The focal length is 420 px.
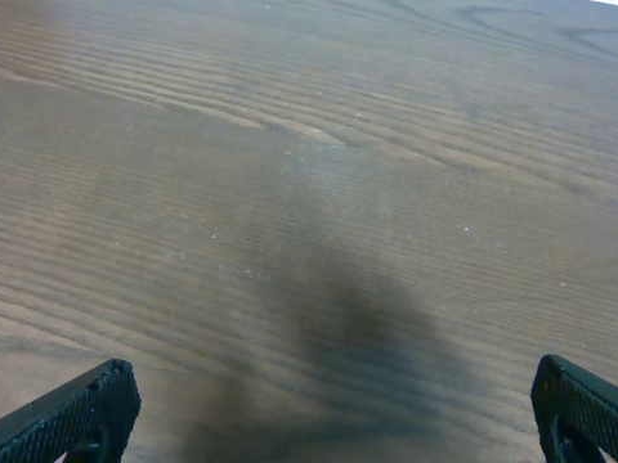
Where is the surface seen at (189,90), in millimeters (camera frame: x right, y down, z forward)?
(-93, -111, 330)

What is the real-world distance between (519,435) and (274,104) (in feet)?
0.883

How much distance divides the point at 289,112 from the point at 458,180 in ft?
0.449

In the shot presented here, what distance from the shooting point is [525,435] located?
194 millimetres

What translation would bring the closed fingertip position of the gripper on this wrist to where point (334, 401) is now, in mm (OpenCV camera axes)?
(9, 48, 104)

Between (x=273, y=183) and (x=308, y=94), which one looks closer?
(x=273, y=183)

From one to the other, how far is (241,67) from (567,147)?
273 millimetres

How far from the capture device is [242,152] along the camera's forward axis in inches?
11.59

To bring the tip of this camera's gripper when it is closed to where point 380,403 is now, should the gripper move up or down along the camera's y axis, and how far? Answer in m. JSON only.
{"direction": "down", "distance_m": 0.049}

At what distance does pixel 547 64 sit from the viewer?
0.392 meters

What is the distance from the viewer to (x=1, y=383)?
195mm

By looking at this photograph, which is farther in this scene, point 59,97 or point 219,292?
point 59,97

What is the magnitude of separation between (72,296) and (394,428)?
0.176m

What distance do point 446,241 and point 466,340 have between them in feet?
0.213

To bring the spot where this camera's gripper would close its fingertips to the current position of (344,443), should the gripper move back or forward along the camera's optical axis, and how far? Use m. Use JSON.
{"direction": "forward", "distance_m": 0.093}

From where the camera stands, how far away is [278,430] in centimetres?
19.0

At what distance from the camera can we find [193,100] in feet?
1.061

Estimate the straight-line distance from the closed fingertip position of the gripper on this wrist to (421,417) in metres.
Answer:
0.126

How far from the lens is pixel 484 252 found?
25.6 centimetres

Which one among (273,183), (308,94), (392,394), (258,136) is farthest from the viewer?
(308,94)

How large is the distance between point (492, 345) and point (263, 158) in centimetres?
18.5

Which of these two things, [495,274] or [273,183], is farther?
[273,183]

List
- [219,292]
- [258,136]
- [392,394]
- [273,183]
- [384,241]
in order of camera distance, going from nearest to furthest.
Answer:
[392,394], [219,292], [384,241], [273,183], [258,136]

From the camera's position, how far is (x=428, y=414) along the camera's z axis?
19.7 centimetres

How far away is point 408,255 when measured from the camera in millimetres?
252

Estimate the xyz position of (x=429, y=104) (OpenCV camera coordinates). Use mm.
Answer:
(100, -105, 342)

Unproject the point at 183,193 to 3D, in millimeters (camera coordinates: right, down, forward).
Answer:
(-79, -24, 269)
